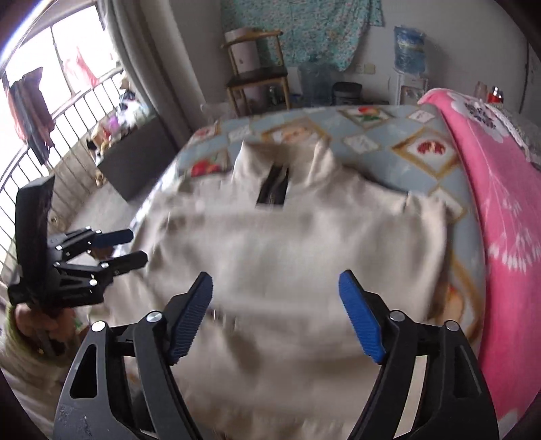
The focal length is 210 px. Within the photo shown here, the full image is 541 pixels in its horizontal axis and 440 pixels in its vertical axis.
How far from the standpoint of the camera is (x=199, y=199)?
338 mm

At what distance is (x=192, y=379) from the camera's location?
0.546 ft

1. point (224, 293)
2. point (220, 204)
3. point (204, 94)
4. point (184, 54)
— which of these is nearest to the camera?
point (224, 293)

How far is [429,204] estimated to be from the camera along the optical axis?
223 mm

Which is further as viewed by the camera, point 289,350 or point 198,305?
point 289,350

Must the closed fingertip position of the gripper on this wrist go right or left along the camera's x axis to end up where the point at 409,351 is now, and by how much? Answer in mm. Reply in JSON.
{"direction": "right", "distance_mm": 45}

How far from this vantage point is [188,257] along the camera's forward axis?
26.9cm

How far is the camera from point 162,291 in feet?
0.770

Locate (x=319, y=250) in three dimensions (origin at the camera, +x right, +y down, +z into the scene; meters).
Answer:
(0.049, 0.032, 0.234)

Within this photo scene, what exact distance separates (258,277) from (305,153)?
0.713 feet

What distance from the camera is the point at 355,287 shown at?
93mm

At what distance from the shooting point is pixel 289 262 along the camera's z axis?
23.8 cm

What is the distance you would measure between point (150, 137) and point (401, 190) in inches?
60.13

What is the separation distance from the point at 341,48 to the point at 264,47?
0.657 meters

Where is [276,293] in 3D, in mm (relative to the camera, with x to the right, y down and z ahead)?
(0, 77, 217)

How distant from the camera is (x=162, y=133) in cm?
125.1

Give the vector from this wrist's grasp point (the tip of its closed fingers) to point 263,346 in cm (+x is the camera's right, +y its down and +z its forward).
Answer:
(-1.4, 8.8, 5.3)

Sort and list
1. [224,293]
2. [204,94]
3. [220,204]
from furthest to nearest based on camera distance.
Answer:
[204,94], [220,204], [224,293]

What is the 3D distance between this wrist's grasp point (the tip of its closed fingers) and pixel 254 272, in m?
0.116

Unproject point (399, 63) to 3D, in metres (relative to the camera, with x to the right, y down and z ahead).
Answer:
(0.934, -1.204, 1.022)

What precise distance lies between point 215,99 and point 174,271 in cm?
165.7

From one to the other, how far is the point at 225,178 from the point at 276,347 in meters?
0.291

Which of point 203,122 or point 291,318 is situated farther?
point 203,122

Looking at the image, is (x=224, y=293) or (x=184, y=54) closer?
(x=224, y=293)

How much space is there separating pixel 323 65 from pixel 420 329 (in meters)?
1.761

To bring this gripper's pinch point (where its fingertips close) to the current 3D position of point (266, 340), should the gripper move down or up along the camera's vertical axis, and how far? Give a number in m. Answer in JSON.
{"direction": "down", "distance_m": 0.081}

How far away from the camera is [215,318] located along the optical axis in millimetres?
203
